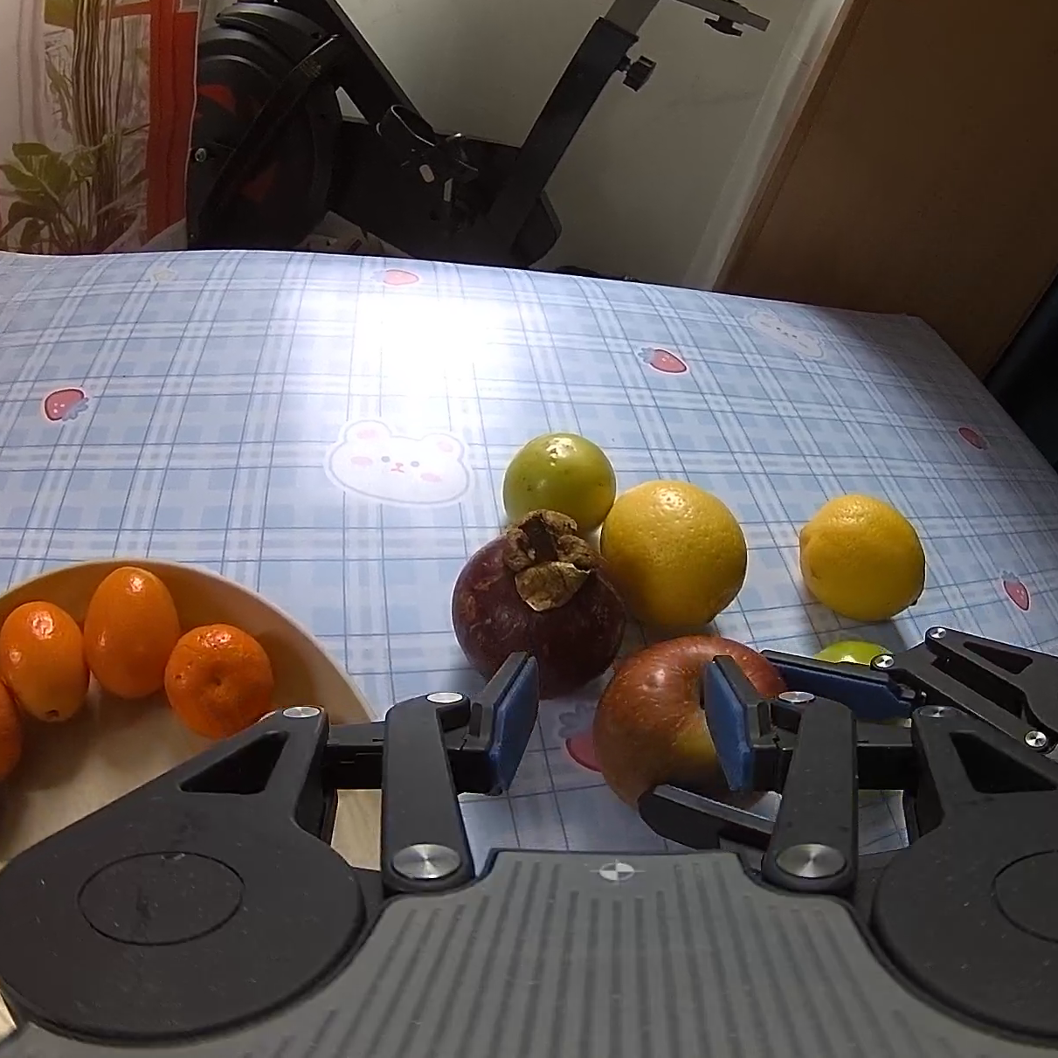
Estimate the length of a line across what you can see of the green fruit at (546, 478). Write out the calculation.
Real size ≈ 4.5 cm
Edge pixels: (506, 472), (615, 489)
Size in pixels = √((615 - 506)² + (489 - 472)²) = 110 px
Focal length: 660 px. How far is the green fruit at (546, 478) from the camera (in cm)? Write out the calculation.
Depth = focal length · real size / size in pixels = 660 · 4.5 / 110 = 27.0 cm
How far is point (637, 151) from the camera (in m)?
1.10
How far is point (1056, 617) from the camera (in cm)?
36.1
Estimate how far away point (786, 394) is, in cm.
42.0
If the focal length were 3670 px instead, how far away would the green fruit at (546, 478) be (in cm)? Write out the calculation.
Depth = focal length · real size / size in pixels = 3670 · 4.5 / 110 = 150.1 cm
